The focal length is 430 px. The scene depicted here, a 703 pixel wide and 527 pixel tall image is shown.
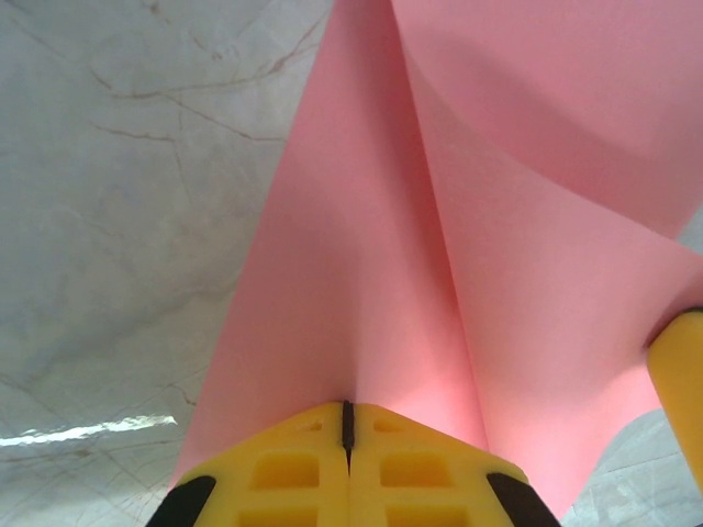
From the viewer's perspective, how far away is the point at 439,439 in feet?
0.237

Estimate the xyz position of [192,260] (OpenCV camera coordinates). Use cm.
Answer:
(-2.3, -0.1, 6.4)

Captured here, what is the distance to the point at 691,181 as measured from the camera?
0.099 meters

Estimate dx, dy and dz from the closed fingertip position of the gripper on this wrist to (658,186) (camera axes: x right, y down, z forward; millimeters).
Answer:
(69, -53, 2)

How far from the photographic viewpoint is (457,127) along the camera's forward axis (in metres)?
0.068

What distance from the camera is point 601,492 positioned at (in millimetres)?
179

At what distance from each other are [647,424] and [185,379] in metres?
0.172

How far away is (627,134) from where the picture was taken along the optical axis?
0.084m

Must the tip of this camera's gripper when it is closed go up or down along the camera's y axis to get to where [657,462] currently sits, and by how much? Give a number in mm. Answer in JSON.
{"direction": "down", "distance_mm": 52}

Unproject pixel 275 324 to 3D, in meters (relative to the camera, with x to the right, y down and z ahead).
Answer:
(-0.012, 0.010, 0.075)

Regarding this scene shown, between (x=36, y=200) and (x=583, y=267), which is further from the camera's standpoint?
(x=583, y=267)

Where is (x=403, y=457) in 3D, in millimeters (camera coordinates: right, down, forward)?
(10, 31, 70)

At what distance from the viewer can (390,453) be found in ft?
0.229

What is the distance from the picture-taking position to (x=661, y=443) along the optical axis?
0.177 meters

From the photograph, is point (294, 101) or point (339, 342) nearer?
point (294, 101)

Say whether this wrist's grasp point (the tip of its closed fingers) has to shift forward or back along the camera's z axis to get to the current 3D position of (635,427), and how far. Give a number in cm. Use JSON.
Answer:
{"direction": "forward", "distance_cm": 6.6}

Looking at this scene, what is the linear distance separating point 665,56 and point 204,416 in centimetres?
10.7

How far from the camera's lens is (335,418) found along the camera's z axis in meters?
0.081

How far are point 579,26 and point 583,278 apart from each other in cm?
5.1

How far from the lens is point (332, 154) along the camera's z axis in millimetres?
64

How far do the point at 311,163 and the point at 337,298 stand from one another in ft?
0.081

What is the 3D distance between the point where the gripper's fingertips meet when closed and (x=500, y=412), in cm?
4.1

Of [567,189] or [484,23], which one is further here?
[567,189]

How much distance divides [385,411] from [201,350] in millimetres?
37

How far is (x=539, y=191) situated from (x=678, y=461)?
19.6cm
